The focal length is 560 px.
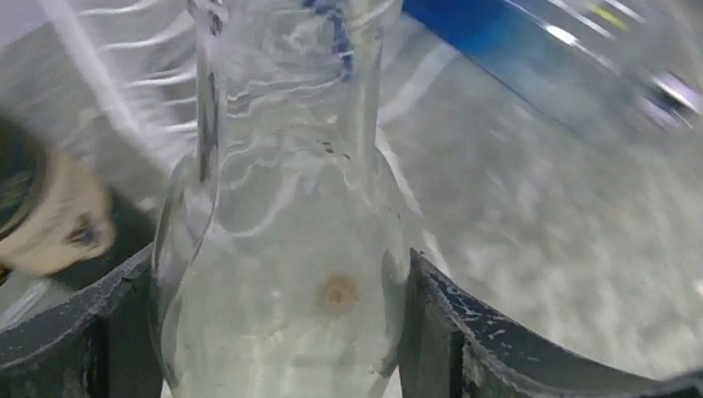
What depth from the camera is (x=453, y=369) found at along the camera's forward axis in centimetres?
8.5

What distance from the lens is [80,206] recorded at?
1.036 feet

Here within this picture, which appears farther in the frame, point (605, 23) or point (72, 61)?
point (72, 61)

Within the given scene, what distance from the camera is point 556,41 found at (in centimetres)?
30.6

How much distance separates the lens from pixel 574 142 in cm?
35.6

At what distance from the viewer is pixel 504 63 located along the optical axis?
347 mm

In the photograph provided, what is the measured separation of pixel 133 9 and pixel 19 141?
0.487 feet

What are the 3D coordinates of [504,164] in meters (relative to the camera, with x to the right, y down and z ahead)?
(0.096, -0.022, 0.362)

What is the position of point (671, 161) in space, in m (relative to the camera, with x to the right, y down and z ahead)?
(0.186, -0.022, 0.335)

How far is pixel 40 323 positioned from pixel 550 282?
0.289 m

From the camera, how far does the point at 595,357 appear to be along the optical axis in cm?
30.1

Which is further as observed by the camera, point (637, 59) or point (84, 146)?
point (84, 146)

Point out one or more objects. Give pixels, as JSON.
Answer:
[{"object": "clear glass wine bottle", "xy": [282, 173]}]

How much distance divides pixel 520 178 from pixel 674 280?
99 mm

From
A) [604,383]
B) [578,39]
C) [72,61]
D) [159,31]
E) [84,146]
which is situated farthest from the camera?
[72,61]

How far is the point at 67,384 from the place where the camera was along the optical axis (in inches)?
2.81

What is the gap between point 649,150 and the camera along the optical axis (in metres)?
0.342

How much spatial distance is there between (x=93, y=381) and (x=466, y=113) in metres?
0.336
